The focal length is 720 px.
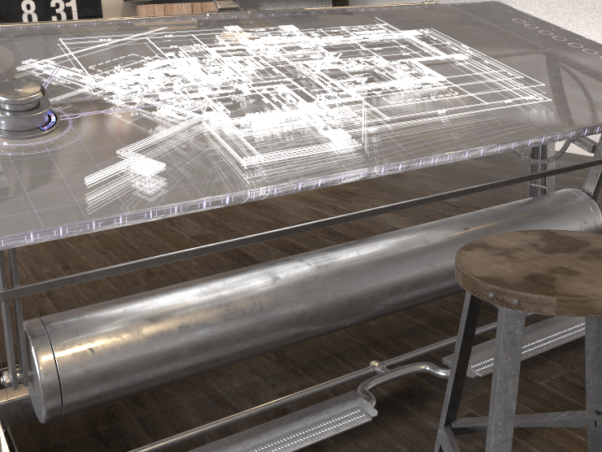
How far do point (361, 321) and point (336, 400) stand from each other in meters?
0.20

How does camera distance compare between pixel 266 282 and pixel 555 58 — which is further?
pixel 555 58

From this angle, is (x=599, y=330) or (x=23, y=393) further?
(x=23, y=393)

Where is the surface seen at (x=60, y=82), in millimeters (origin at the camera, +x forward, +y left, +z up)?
(1495, 505, 301)

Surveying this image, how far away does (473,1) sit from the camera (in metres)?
6.37

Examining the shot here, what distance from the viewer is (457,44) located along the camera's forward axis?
205 centimetres

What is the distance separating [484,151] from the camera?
148 cm

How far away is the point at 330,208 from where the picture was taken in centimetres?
342

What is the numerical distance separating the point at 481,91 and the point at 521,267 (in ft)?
2.52

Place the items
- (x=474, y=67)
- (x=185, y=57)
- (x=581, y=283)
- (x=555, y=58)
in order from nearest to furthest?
1. (x=581, y=283)
2. (x=185, y=57)
3. (x=474, y=67)
4. (x=555, y=58)

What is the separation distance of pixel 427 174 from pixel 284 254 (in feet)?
4.83

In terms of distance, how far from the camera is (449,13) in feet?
7.65

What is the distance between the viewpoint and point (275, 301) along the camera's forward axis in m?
1.55

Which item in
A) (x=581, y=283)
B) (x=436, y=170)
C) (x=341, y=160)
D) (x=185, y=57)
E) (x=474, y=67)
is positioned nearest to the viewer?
(x=581, y=283)

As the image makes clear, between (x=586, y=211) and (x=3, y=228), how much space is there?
160 centimetres

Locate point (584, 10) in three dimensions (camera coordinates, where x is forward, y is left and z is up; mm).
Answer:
(5823, -2321, 1765)

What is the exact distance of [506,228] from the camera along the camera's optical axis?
74.7 inches

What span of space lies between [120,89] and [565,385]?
1.25 m

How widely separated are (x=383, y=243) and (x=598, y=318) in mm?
577

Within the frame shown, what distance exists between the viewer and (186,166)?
1254 millimetres

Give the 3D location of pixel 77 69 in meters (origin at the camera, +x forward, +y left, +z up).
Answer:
(1.57, 0.49, 0.34)

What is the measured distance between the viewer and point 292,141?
54.7 inches

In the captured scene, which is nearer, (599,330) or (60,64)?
(599,330)
